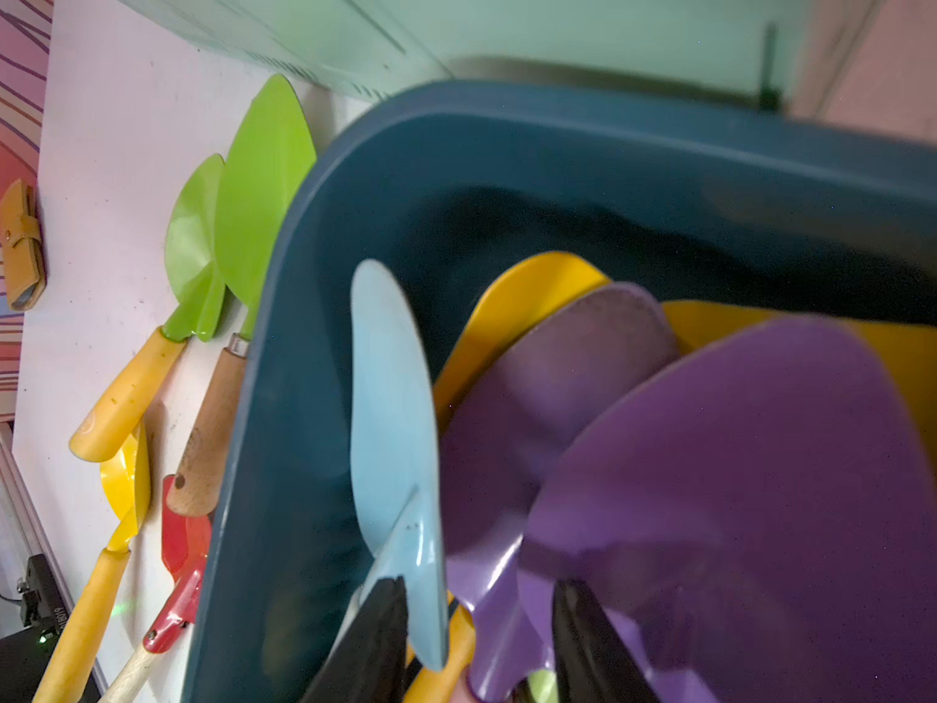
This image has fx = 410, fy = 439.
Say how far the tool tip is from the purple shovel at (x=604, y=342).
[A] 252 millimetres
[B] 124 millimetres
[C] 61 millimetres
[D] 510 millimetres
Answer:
[C]
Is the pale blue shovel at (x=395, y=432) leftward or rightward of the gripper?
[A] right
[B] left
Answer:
[B]
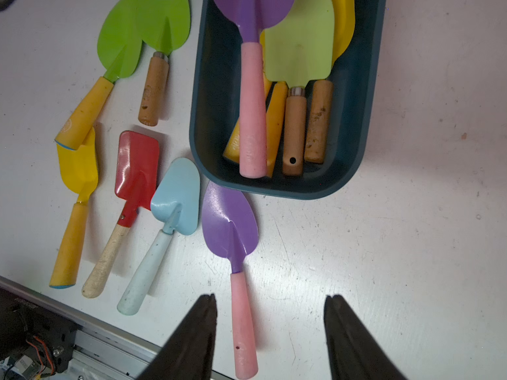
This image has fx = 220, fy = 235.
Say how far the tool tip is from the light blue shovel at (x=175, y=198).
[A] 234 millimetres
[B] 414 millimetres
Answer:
[A]
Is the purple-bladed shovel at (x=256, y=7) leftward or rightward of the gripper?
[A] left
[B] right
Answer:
[A]
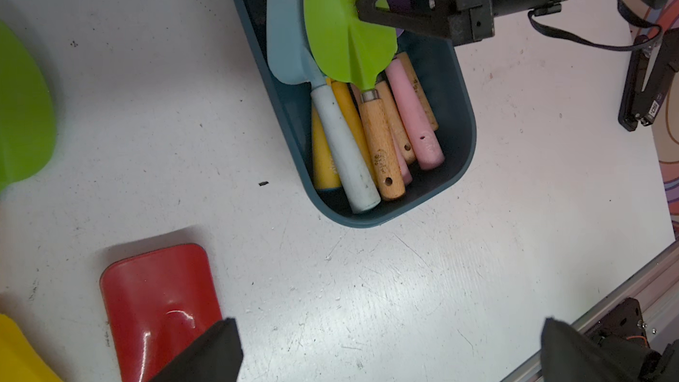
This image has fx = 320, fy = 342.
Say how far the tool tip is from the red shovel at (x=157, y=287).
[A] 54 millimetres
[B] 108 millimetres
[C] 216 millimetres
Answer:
[C]
